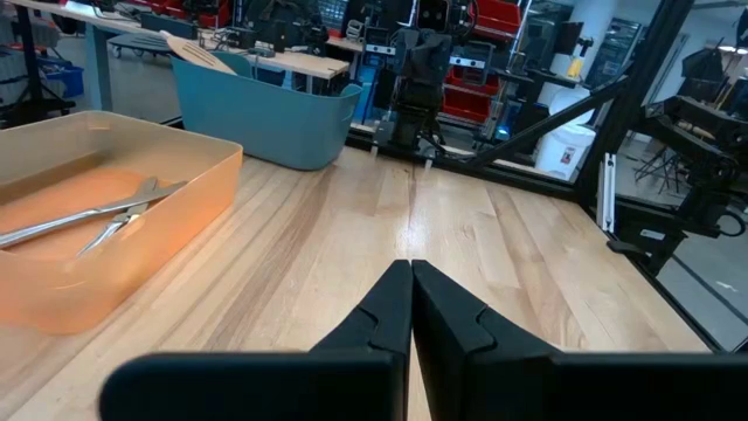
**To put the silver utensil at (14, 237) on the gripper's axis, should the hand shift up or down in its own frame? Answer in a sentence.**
In the tool frame, pointing straight at the silver utensil at (14, 237) requires the gripper to move down.

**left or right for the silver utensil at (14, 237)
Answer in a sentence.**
To grasp the silver utensil at (14, 237), the jaws have to slide left.

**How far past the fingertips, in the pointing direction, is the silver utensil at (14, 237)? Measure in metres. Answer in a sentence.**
For the fingertips to be even with the silver utensil at (14, 237), the arm must advance 0.185 metres.

